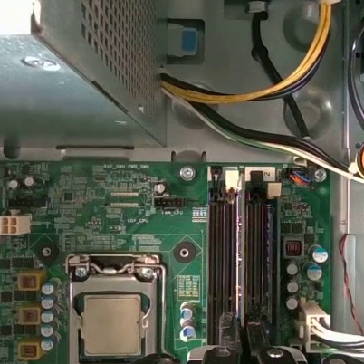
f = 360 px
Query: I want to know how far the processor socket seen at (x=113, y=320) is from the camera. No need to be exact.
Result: 19 cm
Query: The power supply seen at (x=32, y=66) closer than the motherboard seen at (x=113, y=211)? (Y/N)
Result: Y
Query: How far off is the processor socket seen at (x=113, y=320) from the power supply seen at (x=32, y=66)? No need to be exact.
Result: 15 cm
